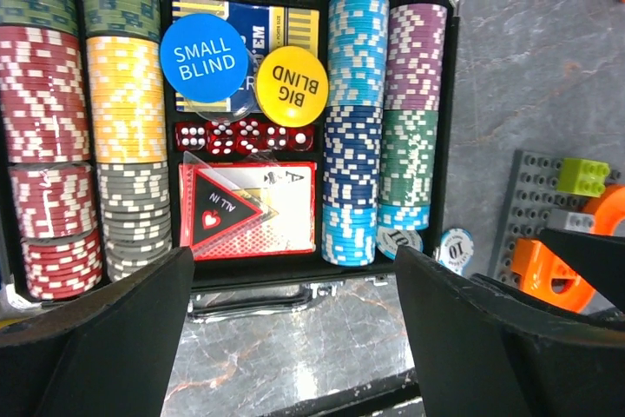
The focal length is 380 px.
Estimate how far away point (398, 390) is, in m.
0.378
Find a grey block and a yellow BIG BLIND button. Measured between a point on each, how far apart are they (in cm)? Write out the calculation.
Grey block: pixel (580, 221), depth ≈ 33.9 cm
Yellow BIG BLIND button: pixel (291, 87), depth ≈ 23.8 cm
Offset in the image plane ≈ 27.6 cm
Depth offset = 33.9 - 23.8 = 10.1 cm
Straight-line distance = √(offset in the image plane² + depth offset²) = √(27.6² + 10.1²) = 29.4 cm
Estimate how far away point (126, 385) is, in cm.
9.0
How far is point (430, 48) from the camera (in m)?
0.248
